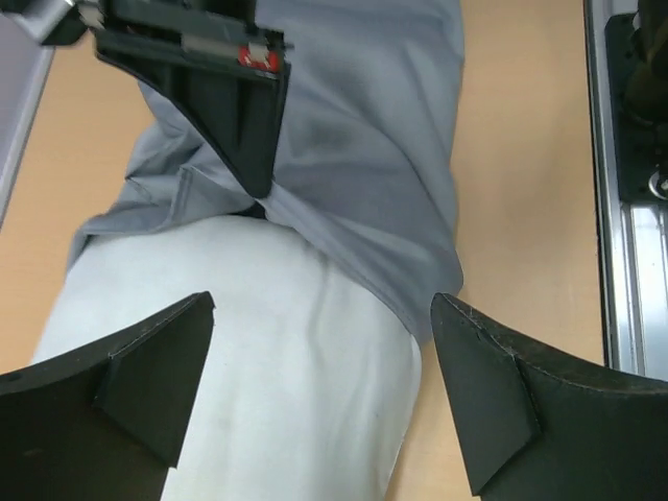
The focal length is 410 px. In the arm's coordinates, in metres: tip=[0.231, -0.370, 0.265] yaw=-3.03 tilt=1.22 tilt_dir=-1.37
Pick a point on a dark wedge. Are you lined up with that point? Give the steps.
Dark wedge: pixel (245, 125)
Spot straight below the gripper: (381, 339)
Gap right in the image ≈ -0.055 m
Gap up in the image ≈ 0.111 m
Image right, in the arm's axes = (cos(yaw), sin(yaw)) = (cos(-3.03), sin(-3.03)) = (-0.994, -0.111)
Image up, in the arm's axes = (-sin(yaw), cos(yaw)) = (0.111, -0.994)
Move = gap right × image right + gap up × image up = -0.055 × (-0.994, -0.111) + 0.111 × (0.111, -0.994) = (0.067, -0.104) m
Target = tip + move = (0.231, -0.370) + (0.067, -0.104) = (0.298, -0.474) m
Distance to move = √(0.067² + (-0.104)²) = 0.124 m
Lined up (within 0.02 m)? 0.124 ≥ 0.02, so no
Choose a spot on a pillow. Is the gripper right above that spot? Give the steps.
Pillow: pixel (240, 386)
Spot straight below the gripper: (381, 339)
Gap right in the image ≈ -0.092 m
Gap up in the image ≈ -0.030 m
Image right, in the arm's axes = (cos(yaw), sin(yaw)) = (cos(-3.03), sin(-3.03)) = (-0.994, -0.111)
Image up, in the arm's axes = (-sin(yaw), cos(yaw)) = (0.111, -0.994)
Move = gap right × image right + gap up × image up = -0.092 × (-0.994, -0.111) + (-0.030) × (0.111, -0.994) = (0.088, 0.040) m
Target = tip + move = (0.231, -0.370) + (0.088, 0.040) = (0.319, -0.330) m
Distance to move = √(0.088² + 0.040²) = 0.097 m
Lined up (within 0.02 m)? 0.097 ≥ 0.02, so no
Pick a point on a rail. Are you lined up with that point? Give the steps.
Rail: pixel (626, 209)
Spot straight below the gripper: (381, 339)
Gap right in the image ≈ 0.217 m
Gap up in the image ≈ 0.121 m
Image right, in the arm's axes = (cos(yaw), sin(yaw)) = (cos(-3.03), sin(-3.03)) = (-0.994, -0.111)
Image up, in the arm's axes = (-sin(yaw), cos(yaw)) = (0.111, -0.994)
Move = gap right × image right + gap up × image up = 0.217 × (-0.994, -0.111) + 0.121 × (0.111, -0.994) = (-0.202, -0.144) m
Target = tip + move = (0.231, -0.370) + (-0.202, -0.144) = (0.029, -0.514) m
Distance to move = √((-0.202)² + (-0.144)²) = 0.248 m
Lined up (within 0.02 m)? 0.248 ≥ 0.02, so no
